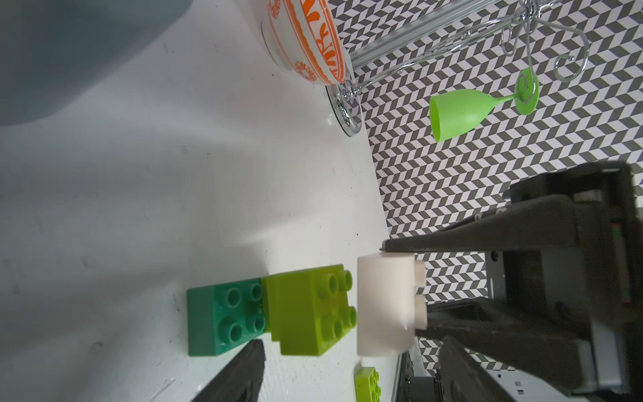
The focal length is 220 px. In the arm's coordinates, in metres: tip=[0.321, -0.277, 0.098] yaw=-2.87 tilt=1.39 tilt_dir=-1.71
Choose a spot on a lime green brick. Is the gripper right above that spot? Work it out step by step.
Lime green brick: pixel (311, 317)
Where the gripper would land: (342, 343)
Error right in the picture ≈ -0.012 m
Error up in the picture ≈ 0.008 m
Picture right, in the arm's axes = (cos(yaw), sin(yaw)) = (cos(-2.87), sin(-2.87)) = (-0.963, -0.268)
Picture up, in the arm's axes = (-sin(yaw), cos(yaw)) = (0.268, -0.963)
Move = error right × picture right + error up × picture up = -0.012 × (-0.963, -0.268) + 0.008 × (0.268, -0.963) = (0.014, -0.004) m
New position = tip + move = (0.321, -0.277) + (0.014, -0.004) = (0.335, -0.281) m
Length of the move = √(0.014² + (-0.004)²) = 0.015 m
Lined up (within 0.02 m)? 0.015 < 0.02, so yes
